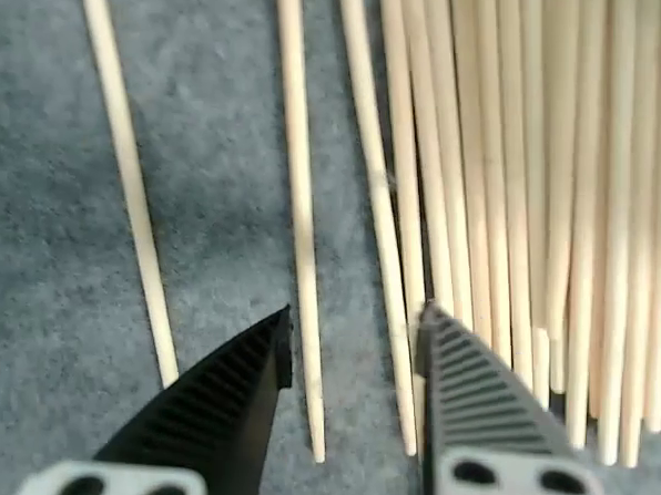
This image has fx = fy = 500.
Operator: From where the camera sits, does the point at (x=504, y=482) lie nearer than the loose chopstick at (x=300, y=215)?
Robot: Yes
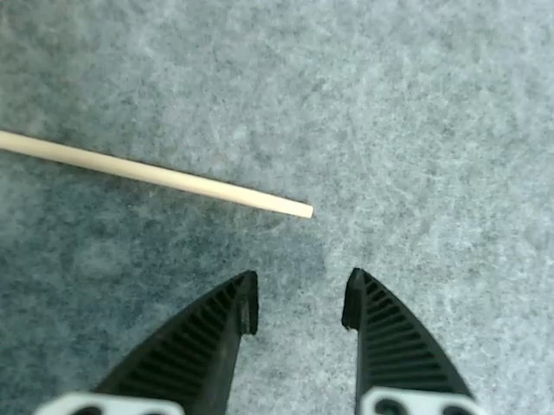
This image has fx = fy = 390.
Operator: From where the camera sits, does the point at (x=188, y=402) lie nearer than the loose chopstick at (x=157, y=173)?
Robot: Yes
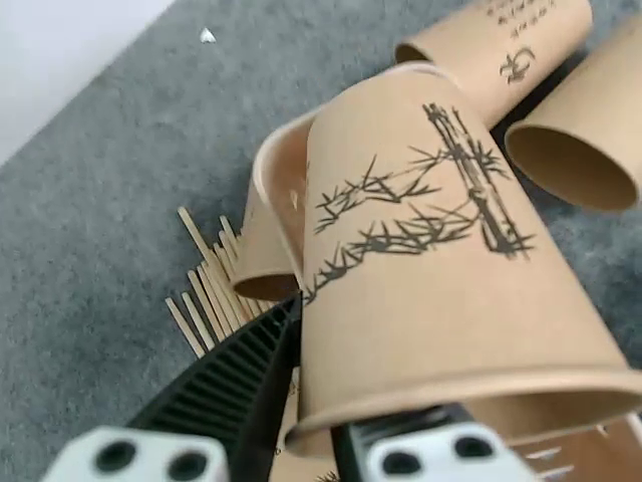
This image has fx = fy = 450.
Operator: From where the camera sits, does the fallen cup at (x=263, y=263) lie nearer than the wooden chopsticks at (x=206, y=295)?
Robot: Yes
